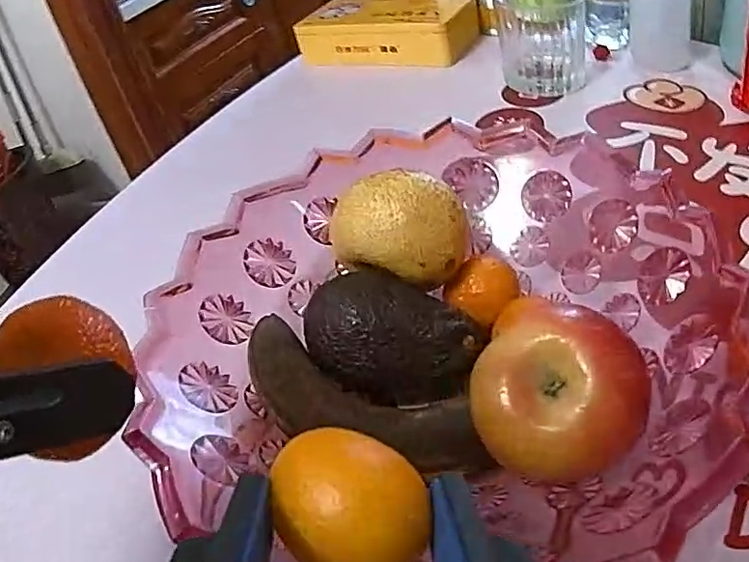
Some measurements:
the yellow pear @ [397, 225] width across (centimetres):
6.8
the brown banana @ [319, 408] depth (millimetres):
250
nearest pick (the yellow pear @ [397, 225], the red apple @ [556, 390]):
red apple
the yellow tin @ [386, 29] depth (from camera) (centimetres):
54.7
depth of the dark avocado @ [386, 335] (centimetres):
25.9
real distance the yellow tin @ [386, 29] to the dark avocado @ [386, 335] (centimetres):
42.6
